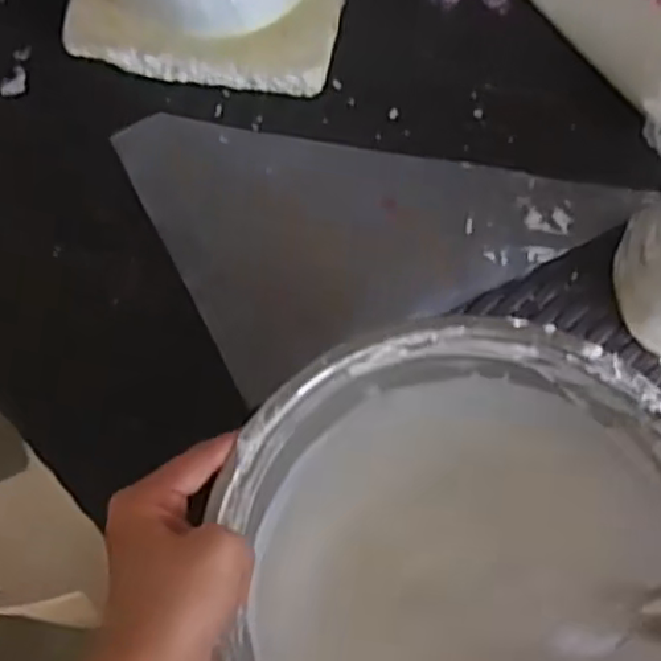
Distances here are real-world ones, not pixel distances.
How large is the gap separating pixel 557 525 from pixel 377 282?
183 millimetres

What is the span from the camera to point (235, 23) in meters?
0.527

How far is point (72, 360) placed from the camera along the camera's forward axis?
51.8 centimetres

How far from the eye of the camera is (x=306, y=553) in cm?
44.6

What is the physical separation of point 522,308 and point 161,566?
27.4cm

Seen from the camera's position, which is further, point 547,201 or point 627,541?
point 547,201

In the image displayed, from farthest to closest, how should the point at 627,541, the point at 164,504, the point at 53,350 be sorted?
the point at 53,350 > the point at 627,541 > the point at 164,504

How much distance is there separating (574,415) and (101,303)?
28.8 cm

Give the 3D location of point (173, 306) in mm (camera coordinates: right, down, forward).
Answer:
(-96, -14, 526)

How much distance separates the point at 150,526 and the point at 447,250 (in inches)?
10.26

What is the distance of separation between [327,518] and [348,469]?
28mm

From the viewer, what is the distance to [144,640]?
0.341m

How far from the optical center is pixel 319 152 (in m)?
0.551

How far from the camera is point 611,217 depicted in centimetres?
52.7

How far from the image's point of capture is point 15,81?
0.567 metres

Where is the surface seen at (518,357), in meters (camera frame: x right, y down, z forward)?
(0.091, 0.014, 0.417)

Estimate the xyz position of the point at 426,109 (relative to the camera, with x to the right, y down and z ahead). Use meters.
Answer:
(0.061, -0.141, 0.558)

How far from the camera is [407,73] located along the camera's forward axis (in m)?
0.564

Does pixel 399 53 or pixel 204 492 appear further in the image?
pixel 399 53

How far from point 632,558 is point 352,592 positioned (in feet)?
0.465

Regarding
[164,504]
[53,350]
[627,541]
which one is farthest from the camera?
[53,350]

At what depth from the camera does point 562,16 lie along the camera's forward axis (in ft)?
1.832

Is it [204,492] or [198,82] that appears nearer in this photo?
[204,492]
